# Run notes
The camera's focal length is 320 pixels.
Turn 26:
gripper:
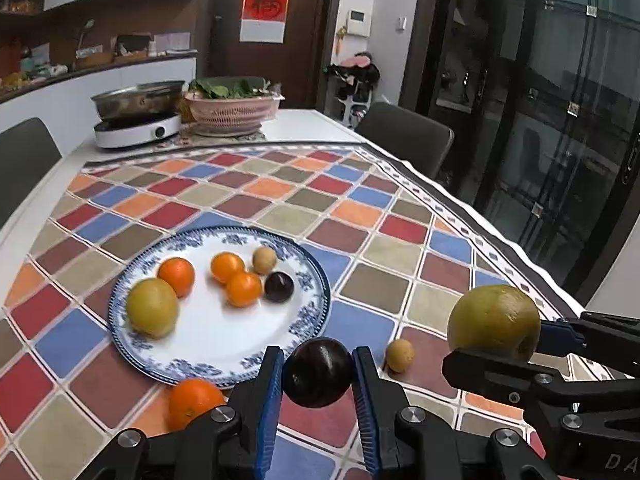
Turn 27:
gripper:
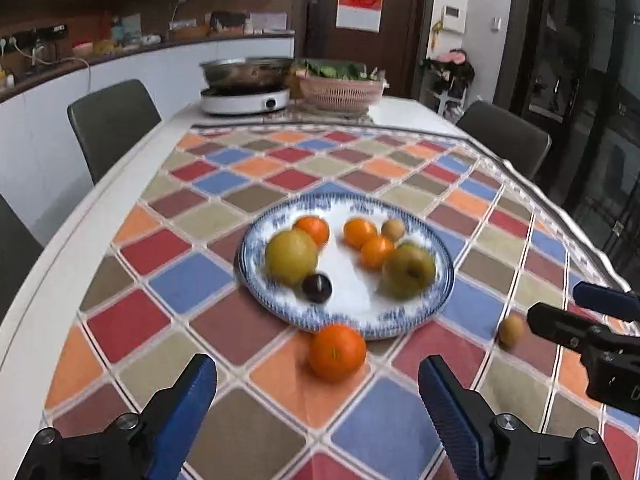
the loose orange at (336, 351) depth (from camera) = 20 centimeters
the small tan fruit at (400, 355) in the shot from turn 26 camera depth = 25 centimeters
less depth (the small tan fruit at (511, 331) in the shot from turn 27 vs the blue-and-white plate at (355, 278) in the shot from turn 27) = the small tan fruit
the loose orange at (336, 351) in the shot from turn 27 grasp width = 4 centimeters
